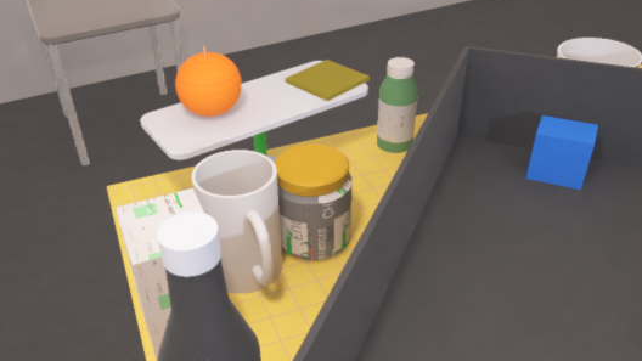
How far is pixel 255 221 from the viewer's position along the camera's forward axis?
1.726ft

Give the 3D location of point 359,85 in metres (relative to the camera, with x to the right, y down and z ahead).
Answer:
(0.043, -0.107, 0.723)

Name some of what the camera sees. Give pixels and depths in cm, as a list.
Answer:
- bottle [396, 107]: 75.5 cm
- mug [242, 215]: 53.9 cm
- tile [327, 79]: 72.5 cm

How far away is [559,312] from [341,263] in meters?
0.203

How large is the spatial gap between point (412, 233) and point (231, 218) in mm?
211

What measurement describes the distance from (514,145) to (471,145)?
5.2 centimetres

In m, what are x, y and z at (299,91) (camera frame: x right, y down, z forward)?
(-0.024, -0.100, 0.714)

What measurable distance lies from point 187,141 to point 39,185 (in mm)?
1589

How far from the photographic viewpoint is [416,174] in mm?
606

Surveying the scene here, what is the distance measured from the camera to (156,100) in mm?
2481

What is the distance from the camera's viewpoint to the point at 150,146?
2197mm

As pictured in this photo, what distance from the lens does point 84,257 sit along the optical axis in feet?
5.644

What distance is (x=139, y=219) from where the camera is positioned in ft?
1.577

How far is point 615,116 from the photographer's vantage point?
73.1 cm

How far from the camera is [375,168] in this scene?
764mm
